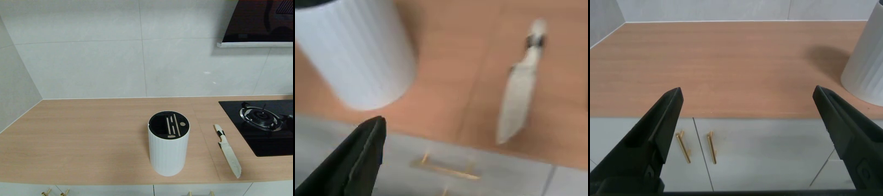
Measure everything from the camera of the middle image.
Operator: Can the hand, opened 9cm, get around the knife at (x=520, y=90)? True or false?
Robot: true
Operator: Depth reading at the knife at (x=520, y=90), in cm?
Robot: 46.1cm
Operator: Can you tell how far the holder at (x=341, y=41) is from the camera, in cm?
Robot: 34.3cm
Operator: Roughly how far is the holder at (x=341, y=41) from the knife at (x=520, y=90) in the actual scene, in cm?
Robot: 27.5cm
